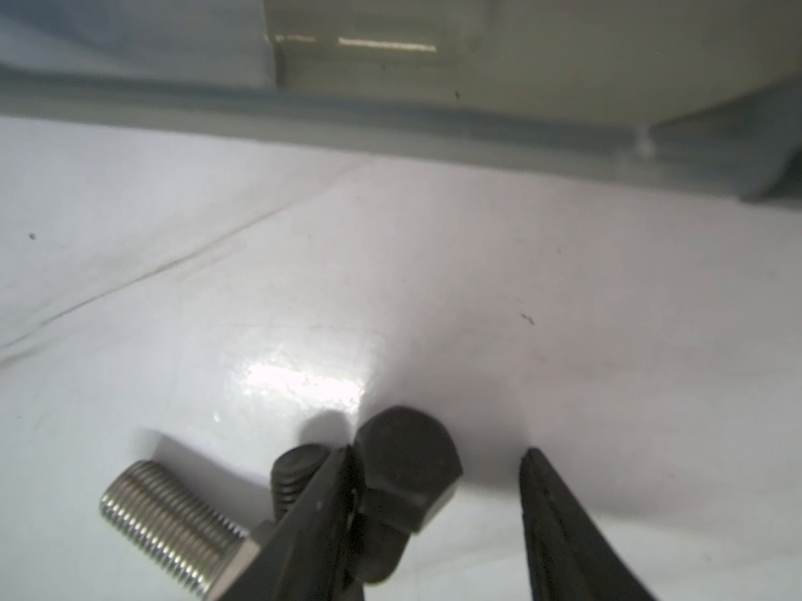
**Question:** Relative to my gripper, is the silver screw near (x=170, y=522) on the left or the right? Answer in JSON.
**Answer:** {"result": "left"}

